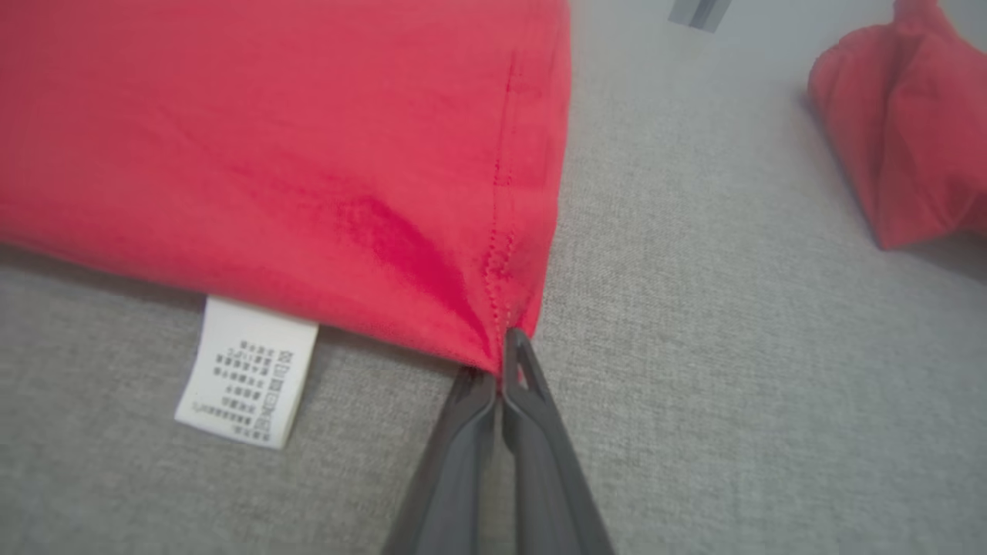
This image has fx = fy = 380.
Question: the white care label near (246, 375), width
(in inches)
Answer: about 1.0 inches

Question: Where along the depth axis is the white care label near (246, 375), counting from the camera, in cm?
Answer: about 8.6 centimetres

